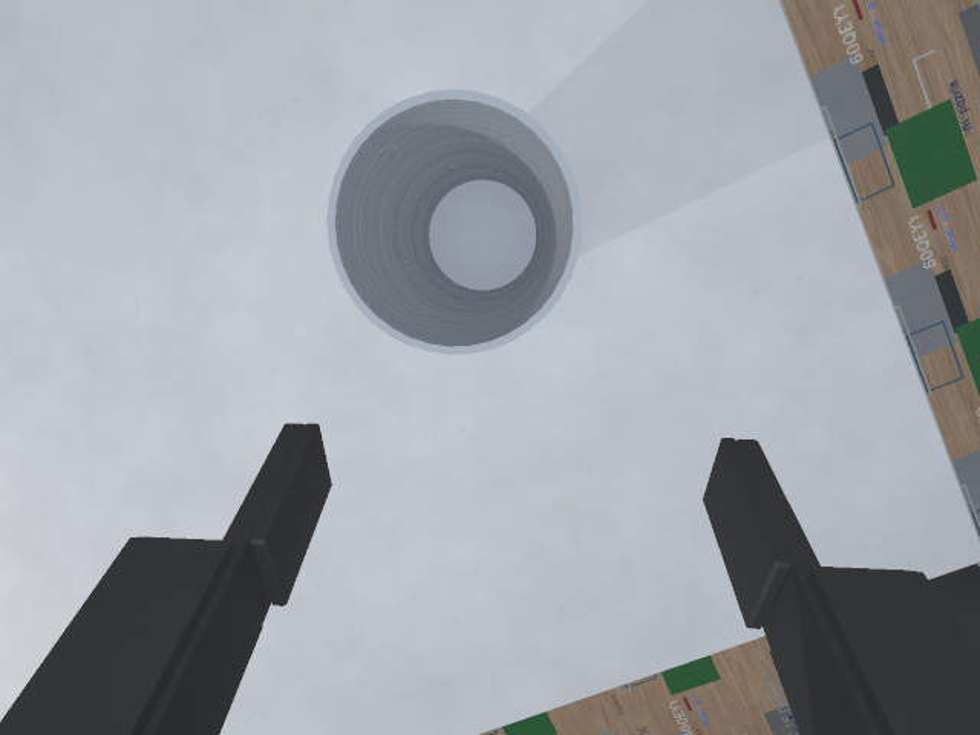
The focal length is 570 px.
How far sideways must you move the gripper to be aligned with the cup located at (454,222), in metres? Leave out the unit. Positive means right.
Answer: -0.034
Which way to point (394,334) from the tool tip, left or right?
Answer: left
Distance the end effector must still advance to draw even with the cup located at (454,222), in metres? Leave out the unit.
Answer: 0.214
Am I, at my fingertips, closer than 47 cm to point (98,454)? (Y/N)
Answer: Y
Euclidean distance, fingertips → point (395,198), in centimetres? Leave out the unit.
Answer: 17.6
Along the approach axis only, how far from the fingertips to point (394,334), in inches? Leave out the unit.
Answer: 4.0
